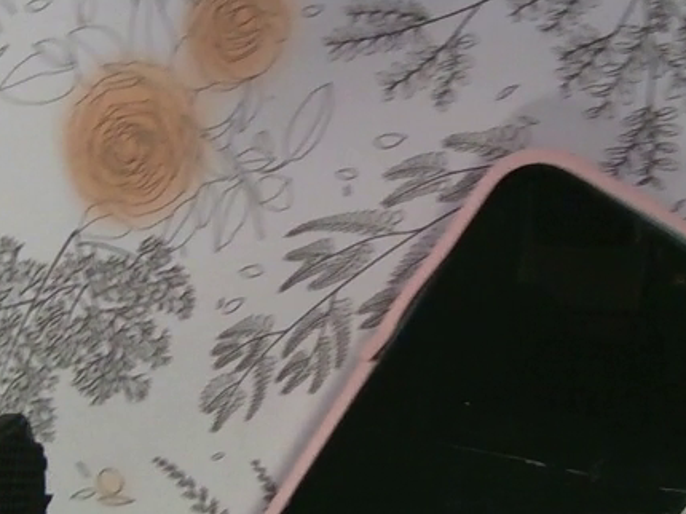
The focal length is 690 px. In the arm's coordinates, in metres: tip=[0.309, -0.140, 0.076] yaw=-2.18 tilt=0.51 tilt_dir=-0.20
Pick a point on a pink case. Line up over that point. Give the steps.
Pink case: at (622, 192)
Going straight down, the gripper lands at: (446, 373)
Error right in the image ≈ 0.036 m
Error up in the image ≈ 0.039 m
Image right, in the arm's axes = (cos(yaw), sin(yaw)) = (cos(-2.18), sin(-2.18)) = (-0.572, -0.820)
Image up, in the arm's axes = (-sin(yaw), cos(yaw)) = (0.820, -0.572)
Move = error right × image right + error up × image up = 0.036 × (-0.572, -0.820) + 0.039 × (0.820, -0.572) = (0.011, -0.052) m
Target = tip + move = (0.309, -0.140) + (0.011, -0.052) = (0.320, -0.192) m
Length of the move = √(0.011² + (-0.052)²) = 0.053 m
Lined up already (within 0.02 m)? 0.053 ≥ 0.02, so no
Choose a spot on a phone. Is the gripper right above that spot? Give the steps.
Phone: at (504, 466)
Going straight down, the gripper lands at: (446, 373)
Error right in the image ≈ 0.012 m
Error up in the image ≈ -0.020 m
Image right, in the arm's axes = (cos(yaw), sin(yaw)) = (cos(-2.18), sin(-2.18)) = (-0.572, -0.820)
Image up, in the arm's axes = (-sin(yaw), cos(yaw)) = (0.820, -0.572)
Move = error right × image right + error up × image up = 0.012 × (-0.572, -0.820) + (-0.020) × (0.820, -0.572) = (-0.023, 0.002) m
Target = tip + move = (0.309, -0.140) + (-0.023, 0.002) = (0.286, -0.138) m
Length of the move = √((-0.023)² + 0.002²) = 0.023 m
Lined up (within 0.02 m)? 0.023 ≥ 0.02, so no
